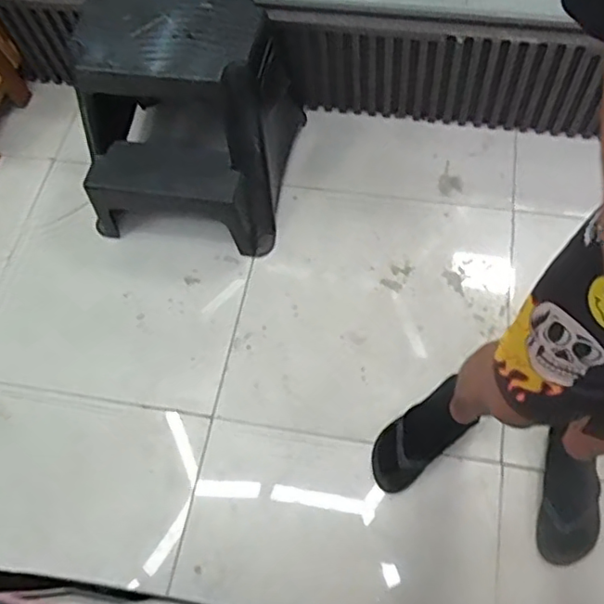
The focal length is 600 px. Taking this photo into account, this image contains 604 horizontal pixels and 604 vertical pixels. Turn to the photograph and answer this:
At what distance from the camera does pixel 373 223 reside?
1.445 meters

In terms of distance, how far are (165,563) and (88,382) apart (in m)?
0.416

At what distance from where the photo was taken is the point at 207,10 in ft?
3.999

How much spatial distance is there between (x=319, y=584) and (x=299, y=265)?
2.223 ft

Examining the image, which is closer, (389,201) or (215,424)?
(215,424)

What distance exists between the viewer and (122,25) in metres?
1.212

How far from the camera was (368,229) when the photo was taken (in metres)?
1.433

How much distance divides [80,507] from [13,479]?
141 millimetres

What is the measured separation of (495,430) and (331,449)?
0.334 metres

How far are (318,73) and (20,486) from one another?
1.131 m

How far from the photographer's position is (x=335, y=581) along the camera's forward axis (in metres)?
1.118

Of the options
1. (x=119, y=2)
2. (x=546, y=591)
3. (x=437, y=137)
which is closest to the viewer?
(x=546, y=591)

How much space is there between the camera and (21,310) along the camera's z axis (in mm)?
1406

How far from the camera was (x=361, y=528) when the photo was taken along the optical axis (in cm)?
116.5

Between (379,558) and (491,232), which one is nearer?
(379,558)

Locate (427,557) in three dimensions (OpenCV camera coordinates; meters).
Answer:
(0.235, 0.476, 1.126)

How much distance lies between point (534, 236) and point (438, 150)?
0.340 metres

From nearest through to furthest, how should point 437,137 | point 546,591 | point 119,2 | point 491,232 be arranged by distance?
point 546,591, point 119,2, point 491,232, point 437,137

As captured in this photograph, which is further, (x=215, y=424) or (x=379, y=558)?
(x=215, y=424)

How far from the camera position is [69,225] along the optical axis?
4.979 feet

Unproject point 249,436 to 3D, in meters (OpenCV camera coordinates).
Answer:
(-0.110, 0.281, 1.275)

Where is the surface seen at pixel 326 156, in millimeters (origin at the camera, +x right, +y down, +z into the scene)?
(63, -378, 1529)

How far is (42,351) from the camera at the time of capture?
135.8 centimetres
